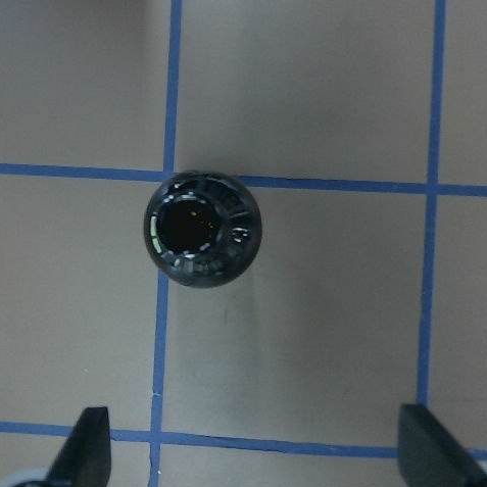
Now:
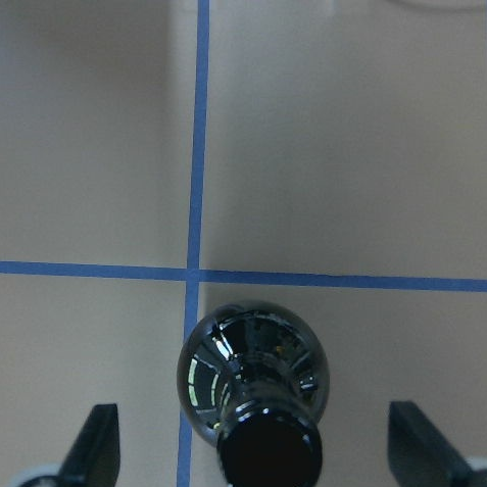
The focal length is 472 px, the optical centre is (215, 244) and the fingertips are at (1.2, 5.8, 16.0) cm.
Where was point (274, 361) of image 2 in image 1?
[214, 205]
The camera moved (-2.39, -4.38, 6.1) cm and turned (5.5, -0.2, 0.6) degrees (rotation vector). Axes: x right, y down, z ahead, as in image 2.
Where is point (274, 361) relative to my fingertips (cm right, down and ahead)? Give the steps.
Match in image 1: (214, 205)
Lens distortion: small
Corrected for the turn = (214, 205) rotated by (-5.5, 0.2, -0.6) degrees = (215, 250)
Disparity in y = 250 - 361 = -111 px
Pixels from centre = 250 - 244 = 6 px
Depth = (focal length * move down - pixels from centre * move ahead) / disparity = (472 * (-4.38) - 6 * 6.1) / (-111) = (-2067.36 - 36.6) / (-111) = -2103.96 / (-111) = 19.0 cm
Right of the camera = (x - centre x) * depth / focal length = (274 - 215) * 19.0 / 472 = 2.4 cm
Down from the camera = (y - centre y) * depth / focal length = (361 - 244) * 19.0 / 472 = 4.7 cm
From the fingertips = (right, down, depth) - fingertips = (2.4, 4.7, 19.0) - (1.2, 5.8, 16.0) = (1.2, -1.1, 3.0) cm
Between the fingers? no
